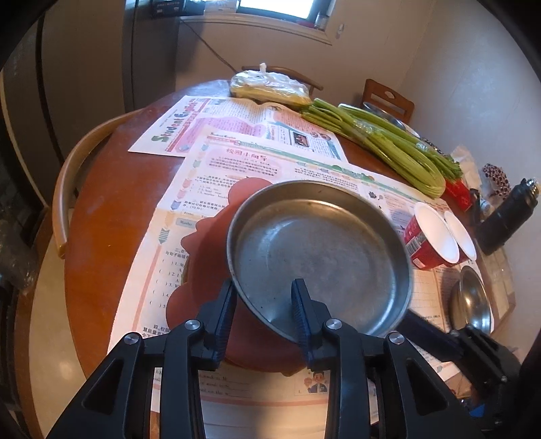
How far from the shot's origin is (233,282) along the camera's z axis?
0.111 metres

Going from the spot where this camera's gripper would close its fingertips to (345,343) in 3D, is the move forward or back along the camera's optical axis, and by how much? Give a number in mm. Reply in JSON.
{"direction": "back", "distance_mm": 66}

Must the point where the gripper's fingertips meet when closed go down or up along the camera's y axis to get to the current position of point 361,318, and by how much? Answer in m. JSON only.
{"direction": "down", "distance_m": 0.026}

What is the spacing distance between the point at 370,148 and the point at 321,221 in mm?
358

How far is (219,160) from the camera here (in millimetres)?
274

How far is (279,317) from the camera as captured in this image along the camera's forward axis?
0.396 feet

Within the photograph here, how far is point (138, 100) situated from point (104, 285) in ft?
2.782

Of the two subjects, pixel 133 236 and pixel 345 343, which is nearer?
pixel 345 343

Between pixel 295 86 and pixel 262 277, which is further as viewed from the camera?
pixel 295 86

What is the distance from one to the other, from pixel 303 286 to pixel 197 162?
0.227 metres

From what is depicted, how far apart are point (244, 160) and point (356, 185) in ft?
0.613

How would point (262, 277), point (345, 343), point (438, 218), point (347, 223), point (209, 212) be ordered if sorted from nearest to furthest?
point (345, 343) → point (262, 277) → point (347, 223) → point (209, 212) → point (438, 218)

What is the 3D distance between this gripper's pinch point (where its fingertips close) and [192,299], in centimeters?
5.2

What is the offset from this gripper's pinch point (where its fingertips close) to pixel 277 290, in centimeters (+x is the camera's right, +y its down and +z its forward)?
(0.7, 0.4, 0.3)

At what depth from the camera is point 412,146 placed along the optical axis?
379 mm

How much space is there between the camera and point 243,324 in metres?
0.124

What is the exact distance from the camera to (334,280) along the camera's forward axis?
143 mm

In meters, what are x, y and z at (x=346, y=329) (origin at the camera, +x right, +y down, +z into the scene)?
(0.032, 0.039, 0.073)

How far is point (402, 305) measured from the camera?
0.388 feet

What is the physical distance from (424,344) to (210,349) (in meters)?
0.134

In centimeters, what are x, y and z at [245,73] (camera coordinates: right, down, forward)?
(-5.7, -42.7, 44.5)

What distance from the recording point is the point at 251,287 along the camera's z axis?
5.08 inches

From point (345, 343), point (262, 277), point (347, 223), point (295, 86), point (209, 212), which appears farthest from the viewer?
point (295, 86)

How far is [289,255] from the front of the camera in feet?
0.495

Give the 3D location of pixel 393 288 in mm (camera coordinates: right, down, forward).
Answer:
(98, 44, 137)

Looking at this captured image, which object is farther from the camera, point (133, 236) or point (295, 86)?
point (295, 86)

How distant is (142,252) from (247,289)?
120 millimetres
